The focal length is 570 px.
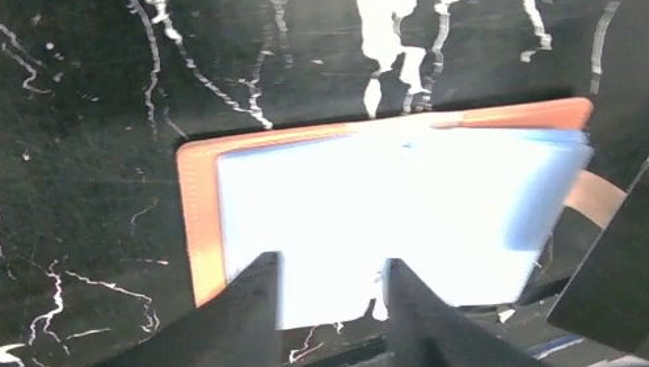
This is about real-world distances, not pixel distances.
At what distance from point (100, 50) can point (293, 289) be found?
0.122 metres

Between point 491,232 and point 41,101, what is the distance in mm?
171

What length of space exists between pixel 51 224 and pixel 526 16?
0.173 metres

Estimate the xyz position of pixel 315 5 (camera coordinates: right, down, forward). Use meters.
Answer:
(-0.002, -0.051, 0.165)

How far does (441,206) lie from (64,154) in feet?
0.444

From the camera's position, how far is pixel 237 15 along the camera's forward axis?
160mm

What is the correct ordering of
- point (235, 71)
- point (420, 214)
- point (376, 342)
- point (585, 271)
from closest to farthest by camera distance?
point (235, 71)
point (585, 271)
point (420, 214)
point (376, 342)

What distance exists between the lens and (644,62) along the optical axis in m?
0.224

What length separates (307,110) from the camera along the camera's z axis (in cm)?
18.9

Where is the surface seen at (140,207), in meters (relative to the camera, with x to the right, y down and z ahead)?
(-0.062, 0.008, 0.195)

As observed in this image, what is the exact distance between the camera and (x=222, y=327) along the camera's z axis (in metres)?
0.104

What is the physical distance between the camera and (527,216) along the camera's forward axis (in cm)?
22.7

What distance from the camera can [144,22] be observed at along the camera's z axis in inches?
6.05

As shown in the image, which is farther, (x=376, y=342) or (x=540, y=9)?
(x=376, y=342)

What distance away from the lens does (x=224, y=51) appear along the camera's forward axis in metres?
0.166

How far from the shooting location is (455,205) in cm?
22.3

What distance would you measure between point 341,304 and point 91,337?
10.4 cm

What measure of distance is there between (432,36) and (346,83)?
3.2cm

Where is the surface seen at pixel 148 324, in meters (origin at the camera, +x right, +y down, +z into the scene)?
(-0.074, 0.059, 0.238)

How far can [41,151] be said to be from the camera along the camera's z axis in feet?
0.556

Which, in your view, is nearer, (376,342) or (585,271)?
(585,271)

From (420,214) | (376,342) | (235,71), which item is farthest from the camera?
(376,342)
